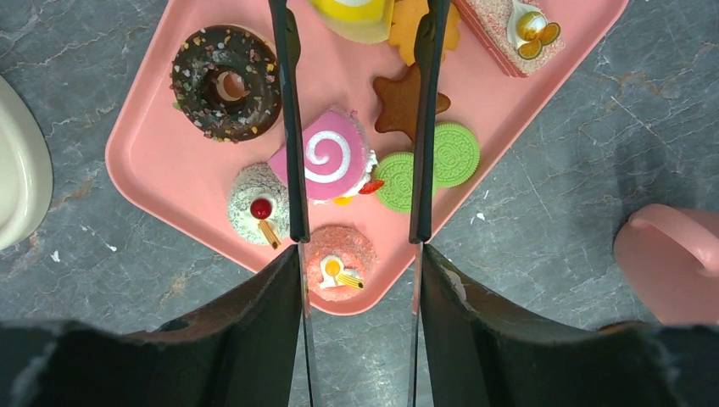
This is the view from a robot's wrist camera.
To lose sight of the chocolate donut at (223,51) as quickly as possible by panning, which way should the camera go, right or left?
right

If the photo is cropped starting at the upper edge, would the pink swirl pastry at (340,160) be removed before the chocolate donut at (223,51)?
no

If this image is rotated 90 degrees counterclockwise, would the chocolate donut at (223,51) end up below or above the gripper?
below

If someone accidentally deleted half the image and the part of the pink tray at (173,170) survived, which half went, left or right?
right

